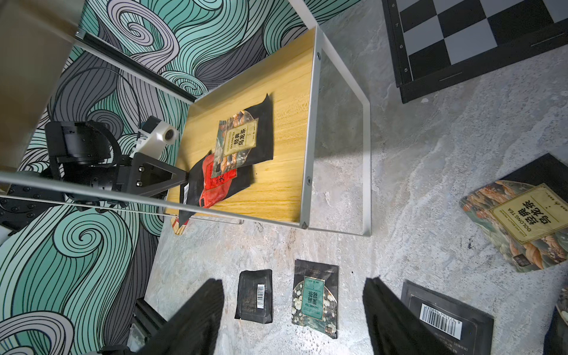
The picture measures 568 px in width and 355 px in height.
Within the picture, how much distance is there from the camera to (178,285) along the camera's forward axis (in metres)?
0.546

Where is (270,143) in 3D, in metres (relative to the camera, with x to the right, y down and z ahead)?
(-0.019, -0.031, 0.207)

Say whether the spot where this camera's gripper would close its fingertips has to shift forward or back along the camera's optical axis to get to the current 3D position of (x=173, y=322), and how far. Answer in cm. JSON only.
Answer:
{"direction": "back", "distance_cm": 2.7}

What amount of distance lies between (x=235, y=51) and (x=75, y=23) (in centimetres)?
41.9

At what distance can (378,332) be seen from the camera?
0.272 ft

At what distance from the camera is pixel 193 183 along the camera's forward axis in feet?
0.939

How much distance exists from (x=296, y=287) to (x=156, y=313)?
0.513 m

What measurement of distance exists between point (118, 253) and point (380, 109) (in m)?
0.844

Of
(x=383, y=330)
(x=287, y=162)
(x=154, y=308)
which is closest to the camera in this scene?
(x=383, y=330)

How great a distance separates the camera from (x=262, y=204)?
19.4 centimetres

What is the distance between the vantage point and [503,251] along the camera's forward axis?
0.200m

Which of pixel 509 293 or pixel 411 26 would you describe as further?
pixel 411 26

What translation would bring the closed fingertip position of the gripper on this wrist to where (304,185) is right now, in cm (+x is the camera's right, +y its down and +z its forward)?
(1.3, -4.3, 7.7)

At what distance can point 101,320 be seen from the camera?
608mm

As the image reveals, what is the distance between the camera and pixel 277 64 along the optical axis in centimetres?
23.3

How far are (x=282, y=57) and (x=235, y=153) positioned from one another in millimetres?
118

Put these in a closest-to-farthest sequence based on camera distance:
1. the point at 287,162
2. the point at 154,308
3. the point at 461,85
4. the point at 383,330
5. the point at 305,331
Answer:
1. the point at 383,330
2. the point at 287,162
3. the point at 461,85
4. the point at 305,331
5. the point at 154,308

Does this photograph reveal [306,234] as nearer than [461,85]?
No

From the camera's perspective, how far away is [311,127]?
18.7 cm

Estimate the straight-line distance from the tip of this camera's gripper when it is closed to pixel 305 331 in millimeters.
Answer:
273

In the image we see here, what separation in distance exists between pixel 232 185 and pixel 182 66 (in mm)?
662

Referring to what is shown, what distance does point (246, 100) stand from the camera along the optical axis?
254 mm

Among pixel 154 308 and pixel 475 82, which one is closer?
pixel 475 82

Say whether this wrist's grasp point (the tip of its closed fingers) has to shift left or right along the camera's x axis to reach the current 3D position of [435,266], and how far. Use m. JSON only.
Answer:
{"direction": "right", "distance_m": 0.168}

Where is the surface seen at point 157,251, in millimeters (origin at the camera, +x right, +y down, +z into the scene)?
(-445, 241, 673)

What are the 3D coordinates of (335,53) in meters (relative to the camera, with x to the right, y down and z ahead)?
(0.057, -0.140, 0.246)

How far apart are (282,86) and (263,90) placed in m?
0.028
